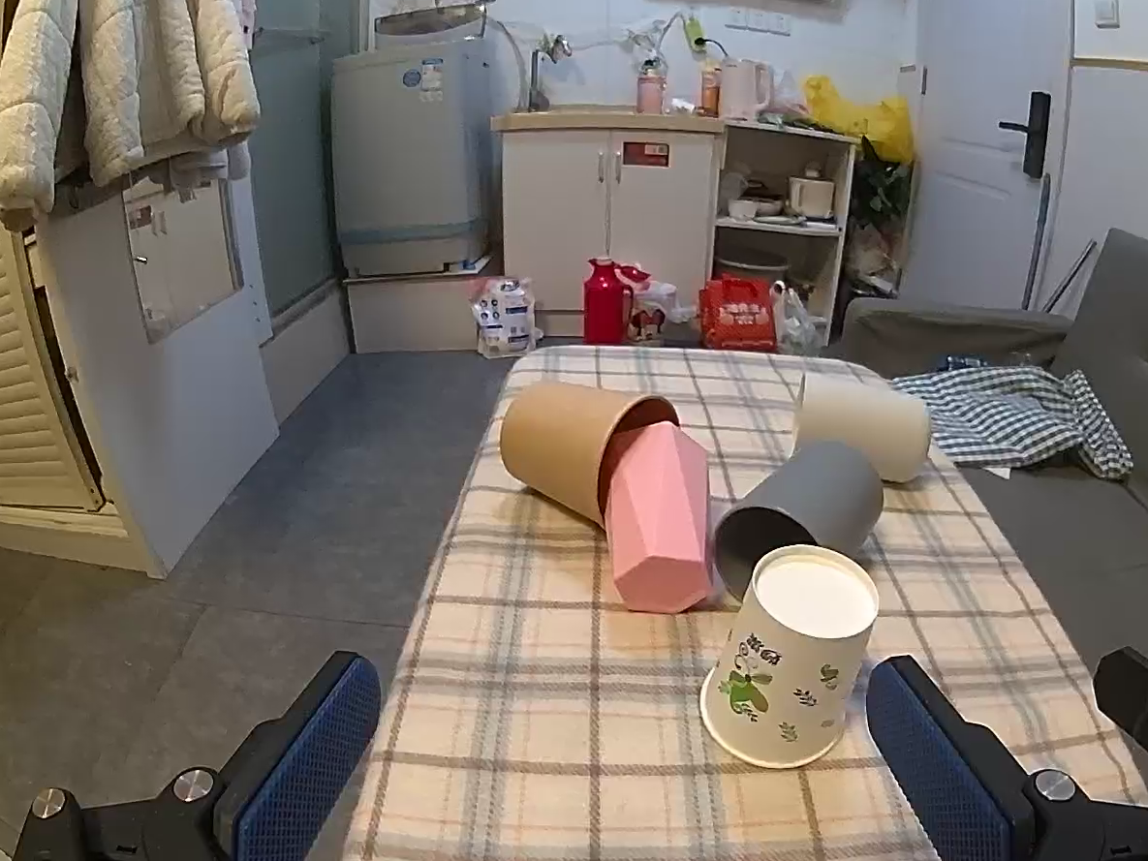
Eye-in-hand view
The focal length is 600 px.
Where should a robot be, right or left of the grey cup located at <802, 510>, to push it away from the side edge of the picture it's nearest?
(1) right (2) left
1

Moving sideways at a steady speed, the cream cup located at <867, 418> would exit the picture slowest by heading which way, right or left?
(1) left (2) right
1

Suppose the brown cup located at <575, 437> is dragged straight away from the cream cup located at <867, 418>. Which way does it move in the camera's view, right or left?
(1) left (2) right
1

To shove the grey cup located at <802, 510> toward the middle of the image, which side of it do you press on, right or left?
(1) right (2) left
1

